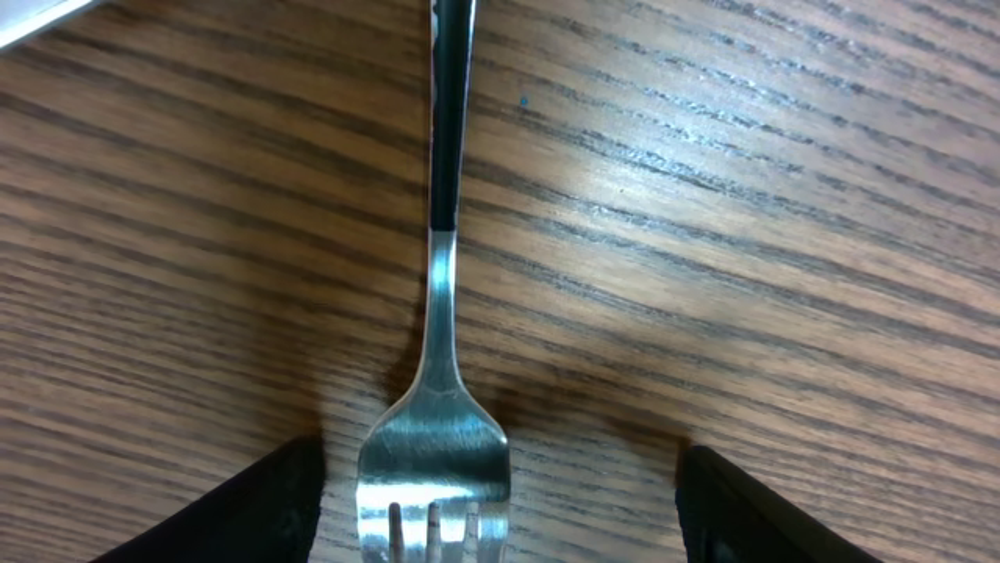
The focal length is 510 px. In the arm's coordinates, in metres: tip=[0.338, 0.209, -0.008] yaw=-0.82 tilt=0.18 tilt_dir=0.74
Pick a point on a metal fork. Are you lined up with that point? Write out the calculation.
Metal fork: pixel (435, 390)
Spot straight below the gripper: (496, 462)
Gap right in the image ≈ -0.010 m
Gap up in the image ≈ 0.017 m
Image right, in the arm's axes = (cos(yaw), sin(yaw)) = (cos(-0.82), sin(-0.82)) = (0.682, -0.731)
Image up, in the arm's axes = (-sin(yaw), cos(yaw)) = (0.731, 0.682)
Move = gap right × image right + gap up × image up = -0.010 × (0.682, -0.731) + 0.017 × (0.731, 0.682) = (0.006, 0.019) m
New position = tip + move = (0.338, 0.209) + (0.006, 0.019) = (0.344, 0.228) m
Length of the move = √(0.006² + 0.019²) = 0.01992 m
Lined up (within 0.02 m)? 0.01992 < 0.02, so yes
